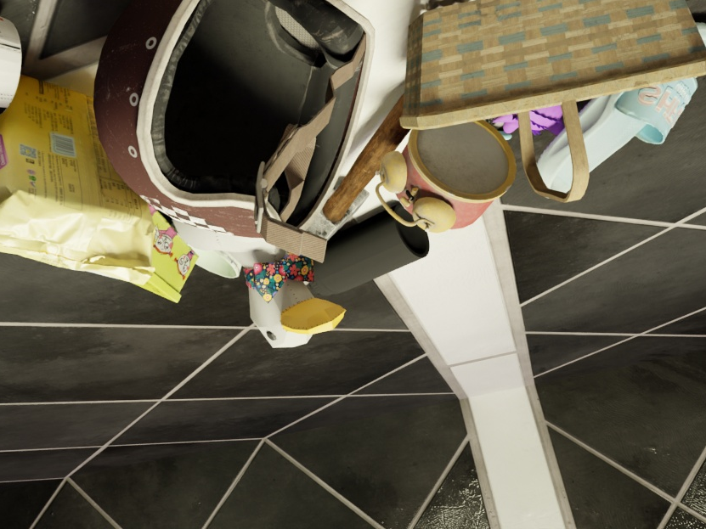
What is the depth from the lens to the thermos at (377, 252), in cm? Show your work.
Edge pixels: (309, 286), (427, 233)
Actual span across the view ≈ 19.5 cm
Span in the image = √((427 − 309)² + (286 − 233)²) = 129 px
Focal length ≈ 780 px
Depth = focal length × actual span ÷ span in the image = 780 × 19.5 ÷ 129 = 117.9 cm
